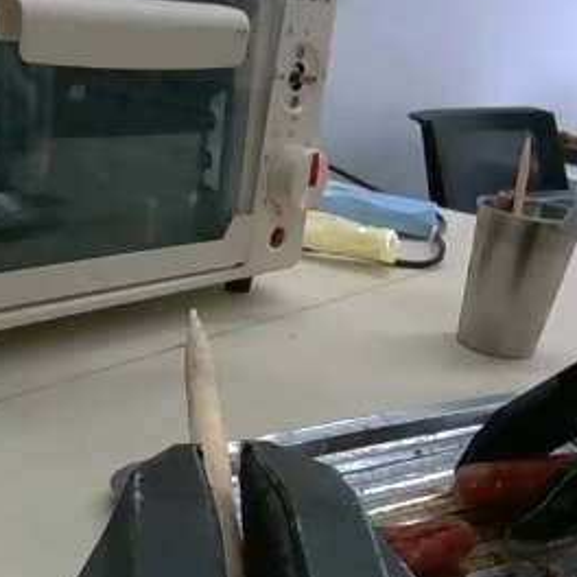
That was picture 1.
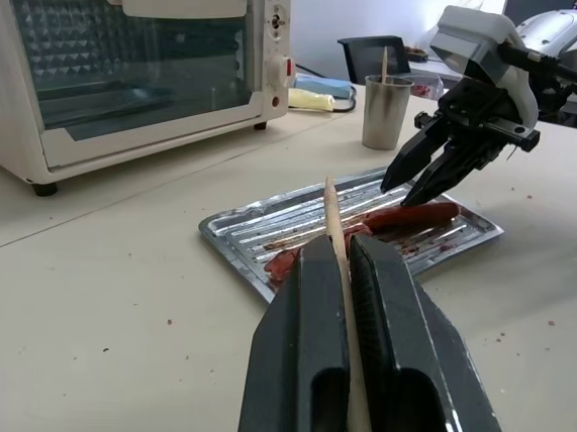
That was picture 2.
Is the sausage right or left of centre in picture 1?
Right.
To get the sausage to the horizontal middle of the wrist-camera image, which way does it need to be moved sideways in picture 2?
Left.
